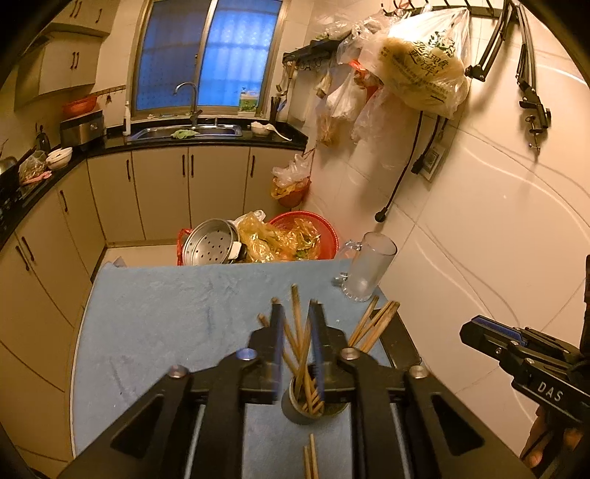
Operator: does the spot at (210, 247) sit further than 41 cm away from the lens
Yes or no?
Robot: Yes.
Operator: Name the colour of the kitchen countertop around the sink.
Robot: The countertop is black.
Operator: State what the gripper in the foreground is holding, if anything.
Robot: The gripper does not appear to be holding anything.
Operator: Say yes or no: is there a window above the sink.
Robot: Yes, there is.
